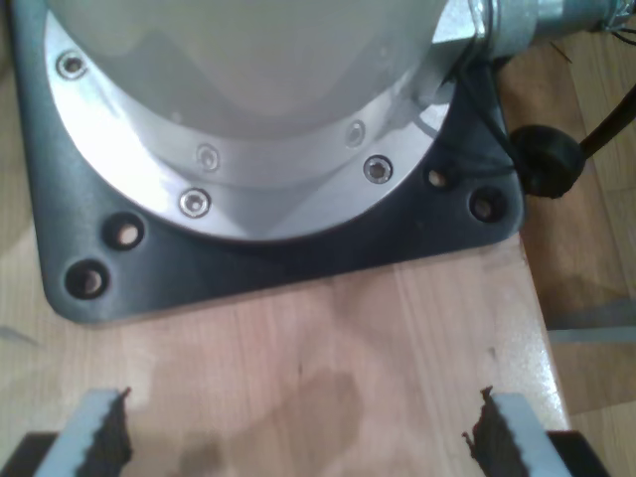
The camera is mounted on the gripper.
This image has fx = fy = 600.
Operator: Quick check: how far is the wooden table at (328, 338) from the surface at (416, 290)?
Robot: ~3.2 cm
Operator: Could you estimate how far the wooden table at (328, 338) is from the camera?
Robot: ~18.6 cm
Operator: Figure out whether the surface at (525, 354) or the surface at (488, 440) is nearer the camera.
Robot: the surface at (488, 440)
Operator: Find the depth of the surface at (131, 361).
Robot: ~17.9 cm
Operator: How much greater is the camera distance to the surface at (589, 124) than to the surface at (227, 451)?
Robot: ~89.0 cm
